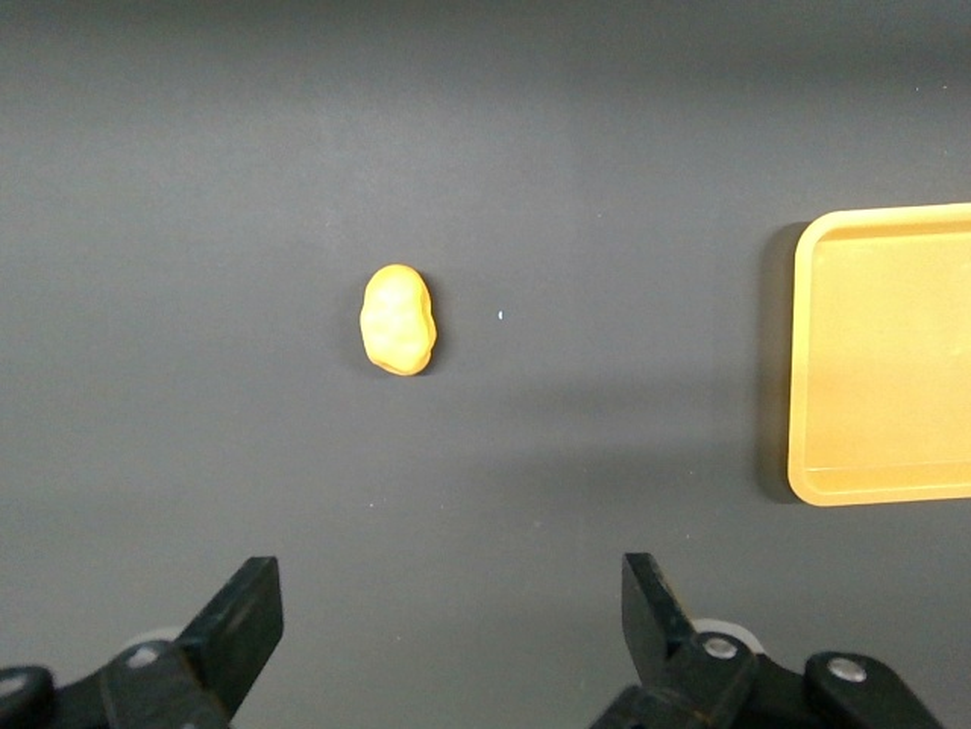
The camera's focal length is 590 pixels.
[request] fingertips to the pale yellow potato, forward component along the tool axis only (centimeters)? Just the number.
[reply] 33.1
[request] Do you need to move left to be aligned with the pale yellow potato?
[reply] yes
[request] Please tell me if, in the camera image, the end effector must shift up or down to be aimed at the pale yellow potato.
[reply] up
